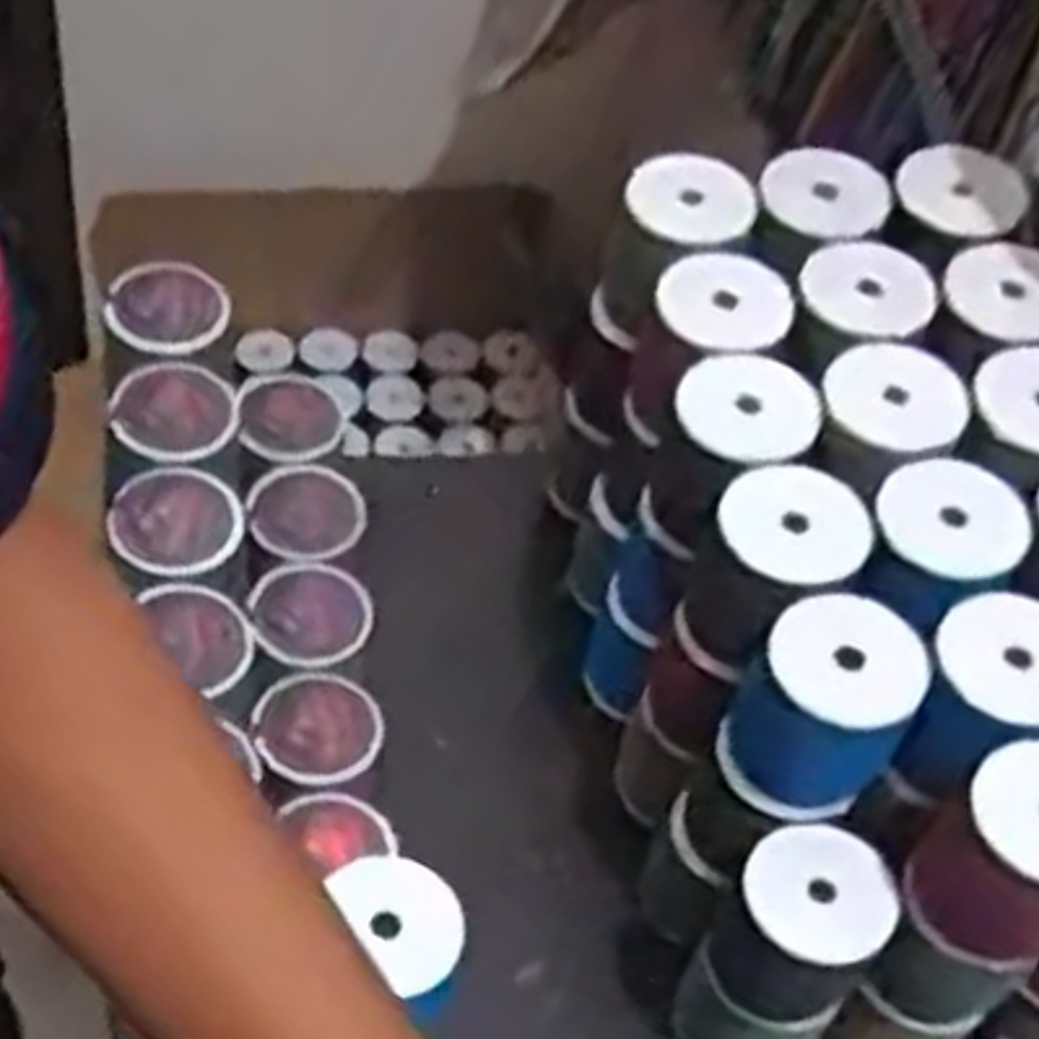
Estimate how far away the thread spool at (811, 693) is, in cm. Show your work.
Edges: (875, 601), (755, 806)
Physical span ≈ 8.8 cm
Span in the image = √((875 − 755)² + (806 − 601)²) = 238 px
Focal length ≈ 1600 px
Distance = focal length × physical span ÷ span in the image = 1600 × 8.8 ÷ 238 = 59.2 cm
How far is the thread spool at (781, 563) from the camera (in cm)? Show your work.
Edges: (676, 629), (854, 490)
Physical span ≈ 8.8 cm
Span in the image = √((854 − 676)² + (629 − 490)²) = 226 px
Distance = focal length × physical span ÷ span in the image = 1600 × 8.8 ÷ 226 = 62.3 cm
